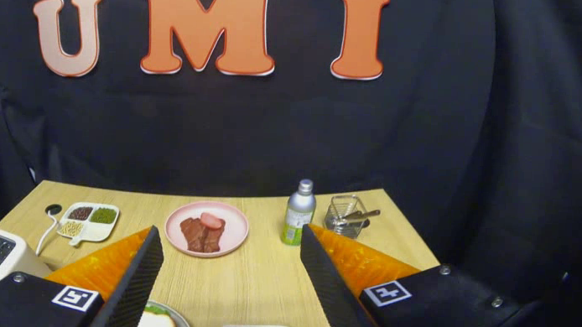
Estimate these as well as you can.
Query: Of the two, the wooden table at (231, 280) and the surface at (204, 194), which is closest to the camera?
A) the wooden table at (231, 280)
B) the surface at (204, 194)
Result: A
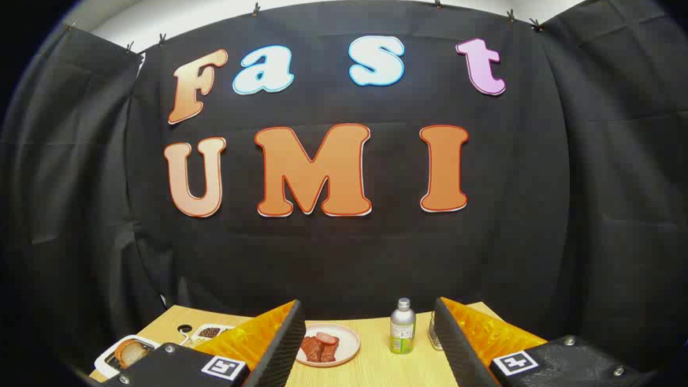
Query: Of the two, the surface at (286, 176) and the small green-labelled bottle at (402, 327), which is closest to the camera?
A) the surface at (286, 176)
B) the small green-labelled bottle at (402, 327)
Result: B
